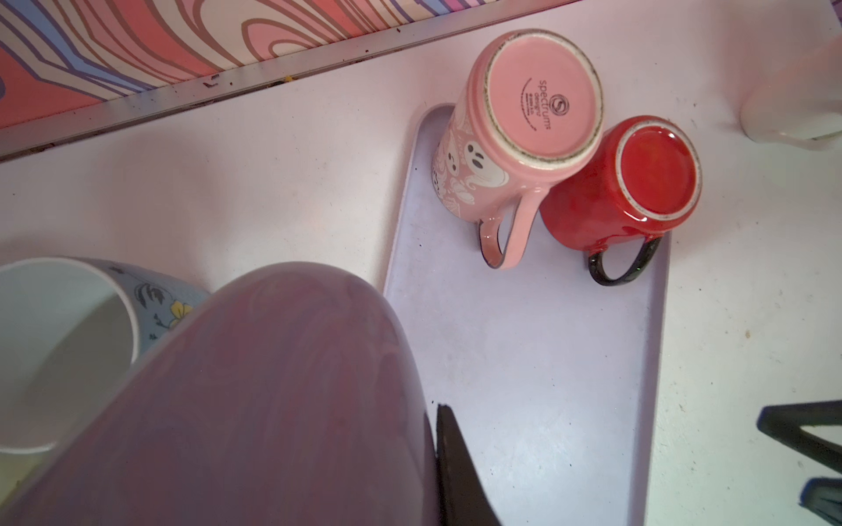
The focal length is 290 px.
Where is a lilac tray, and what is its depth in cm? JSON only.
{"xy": [536, 347], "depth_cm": 27.4}
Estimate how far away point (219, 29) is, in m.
0.242
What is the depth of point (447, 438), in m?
0.077
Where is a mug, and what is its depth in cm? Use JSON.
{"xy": [524, 126], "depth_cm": 16.6}
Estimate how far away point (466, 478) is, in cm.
6.5
